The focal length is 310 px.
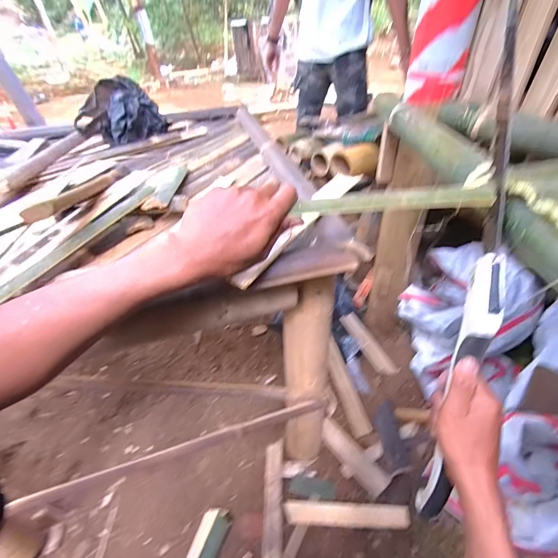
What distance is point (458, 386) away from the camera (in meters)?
0.328

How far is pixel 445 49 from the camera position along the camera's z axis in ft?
2.020

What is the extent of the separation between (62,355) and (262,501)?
2.304 feet

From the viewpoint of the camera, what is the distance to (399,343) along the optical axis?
3.467ft

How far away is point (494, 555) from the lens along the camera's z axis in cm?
27.5

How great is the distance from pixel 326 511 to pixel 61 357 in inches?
28.45

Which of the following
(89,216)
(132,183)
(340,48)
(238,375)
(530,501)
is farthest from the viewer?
(340,48)

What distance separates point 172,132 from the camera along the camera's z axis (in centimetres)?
81.9

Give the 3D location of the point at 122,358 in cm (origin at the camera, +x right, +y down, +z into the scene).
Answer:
(-54.4, 27.7, 109.1)

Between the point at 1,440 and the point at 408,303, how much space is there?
1197 mm

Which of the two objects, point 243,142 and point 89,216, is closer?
point 89,216

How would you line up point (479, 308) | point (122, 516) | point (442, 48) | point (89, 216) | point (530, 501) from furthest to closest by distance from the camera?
point (122, 516) > point (530, 501) > point (442, 48) > point (89, 216) > point (479, 308)

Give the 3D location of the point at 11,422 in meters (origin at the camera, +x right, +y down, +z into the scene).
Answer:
(-0.788, 0.423, 0.927)

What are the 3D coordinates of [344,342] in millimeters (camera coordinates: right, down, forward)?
(211, 207, 1022)

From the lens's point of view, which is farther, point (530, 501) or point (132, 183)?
point (530, 501)

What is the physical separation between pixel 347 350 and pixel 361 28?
1354mm

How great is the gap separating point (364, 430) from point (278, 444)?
0.779 feet

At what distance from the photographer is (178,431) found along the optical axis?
0.896 metres

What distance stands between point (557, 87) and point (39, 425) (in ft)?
4.806

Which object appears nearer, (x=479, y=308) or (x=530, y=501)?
(x=479, y=308)

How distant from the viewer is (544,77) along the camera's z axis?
0.570m

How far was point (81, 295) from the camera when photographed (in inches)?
9.87

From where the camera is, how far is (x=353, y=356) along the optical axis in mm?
996
